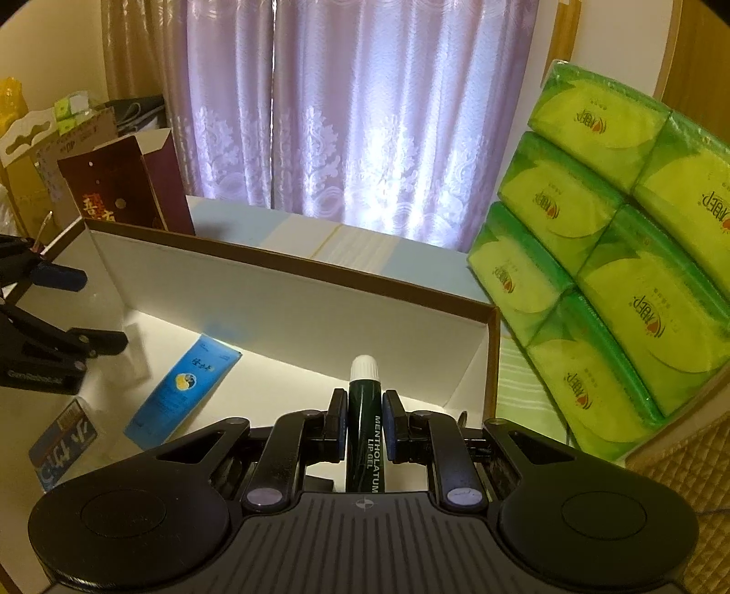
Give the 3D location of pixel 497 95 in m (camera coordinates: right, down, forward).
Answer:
(0.416, -0.655, 0.802)

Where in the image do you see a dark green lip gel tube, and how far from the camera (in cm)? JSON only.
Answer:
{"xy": [364, 389], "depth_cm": 12.3}

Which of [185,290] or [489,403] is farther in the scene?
[185,290]

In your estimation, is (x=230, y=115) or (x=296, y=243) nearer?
(x=296, y=243)

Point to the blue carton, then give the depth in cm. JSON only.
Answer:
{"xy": [183, 389], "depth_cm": 23.0}

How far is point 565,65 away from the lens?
19.0cm

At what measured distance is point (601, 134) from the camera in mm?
177

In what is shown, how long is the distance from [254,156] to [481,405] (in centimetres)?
132.3

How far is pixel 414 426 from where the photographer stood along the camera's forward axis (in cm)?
9.3

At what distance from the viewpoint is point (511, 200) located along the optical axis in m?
0.282

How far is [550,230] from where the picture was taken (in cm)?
24.2

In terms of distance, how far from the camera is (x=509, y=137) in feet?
3.129

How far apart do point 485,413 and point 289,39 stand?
47.98 inches

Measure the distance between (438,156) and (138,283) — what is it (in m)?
1.026

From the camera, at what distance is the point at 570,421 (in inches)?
8.70

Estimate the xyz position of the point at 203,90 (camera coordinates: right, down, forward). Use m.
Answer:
(-0.624, -0.872, 1.004)

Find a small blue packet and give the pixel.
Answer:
(64, 439)

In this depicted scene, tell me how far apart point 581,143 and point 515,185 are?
85mm

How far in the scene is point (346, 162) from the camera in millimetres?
1140

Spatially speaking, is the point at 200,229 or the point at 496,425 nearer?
the point at 496,425
